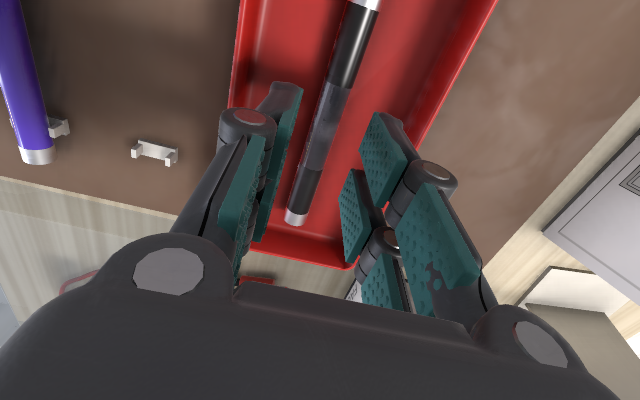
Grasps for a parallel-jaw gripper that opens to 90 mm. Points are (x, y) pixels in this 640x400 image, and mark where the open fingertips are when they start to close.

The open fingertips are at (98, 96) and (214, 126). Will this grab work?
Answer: No

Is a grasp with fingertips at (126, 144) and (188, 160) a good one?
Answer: Yes

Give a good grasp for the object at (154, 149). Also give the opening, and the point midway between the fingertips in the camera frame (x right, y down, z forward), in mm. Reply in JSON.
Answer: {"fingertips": [[111, 129], [201, 170]], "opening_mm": 56, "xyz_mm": [-103, -31, 189]}

